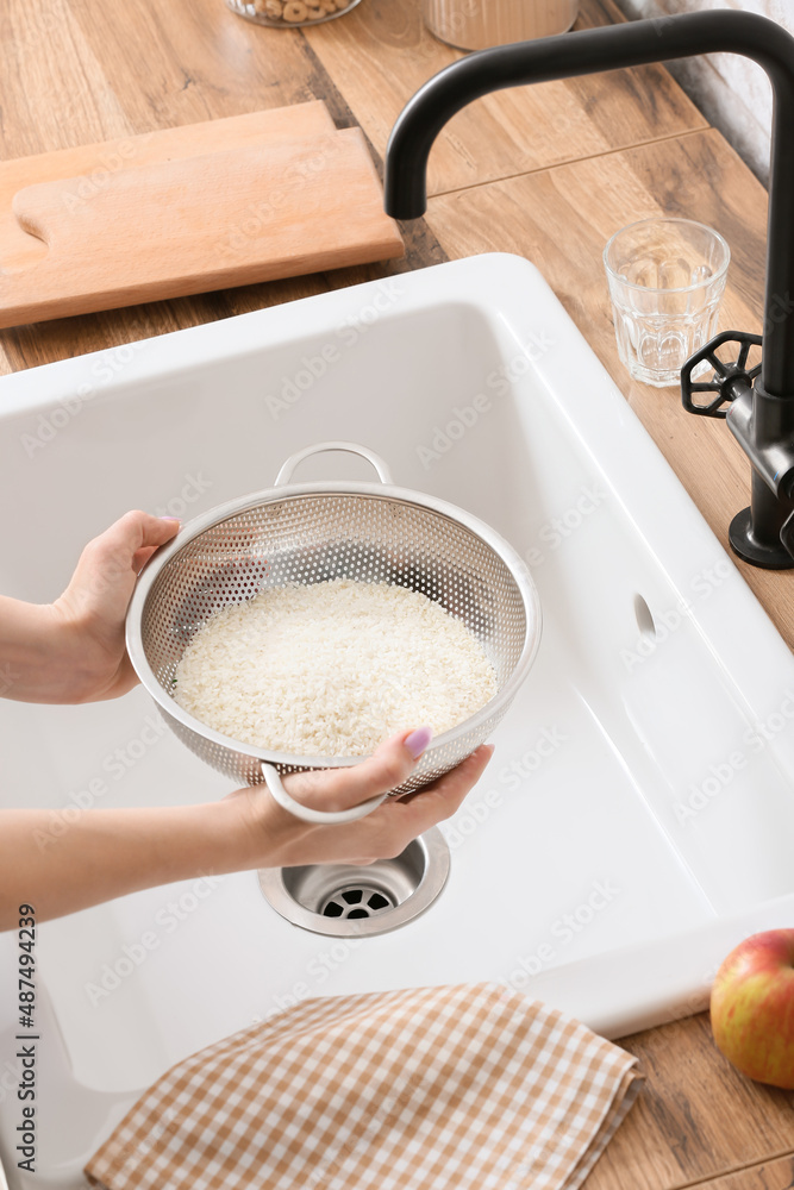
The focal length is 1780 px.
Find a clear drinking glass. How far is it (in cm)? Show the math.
Position in the image: (664, 294)
Endpoints: (654, 383), (674, 219)
Size in pixels = √((674 - 654)² + (383 - 219)²) = 165 px
Physical size ≈ 10.2 cm
Distance = focal length · physical size / size in pixels = 1780 · 10.2 / 165 = 110.0 cm
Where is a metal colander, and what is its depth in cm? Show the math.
Position in the image: (330, 553)
Endpoints: (130, 603), (533, 586)
Size in pixels = √((533 - 130)² + (603 - 586)²) = 403 px
Physical size ≈ 22.7 cm
Distance = focal length · physical size / size in pixels = 1780 · 22.7 / 403 = 100.3 cm
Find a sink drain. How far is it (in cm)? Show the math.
Position in the image: (360, 889)
Endpoints: (274, 906), (448, 872)
Size in pixels = √((448 - 274)² + (906 - 872)²) = 177 px
Physical size ≈ 10.8 cm
Distance = focal length · physical size / size in pixels = 1780 · 10.8 / 177 = 108.6 cm
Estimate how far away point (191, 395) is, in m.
1.156
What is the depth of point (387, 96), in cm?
134.2
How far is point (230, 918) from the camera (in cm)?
106.0
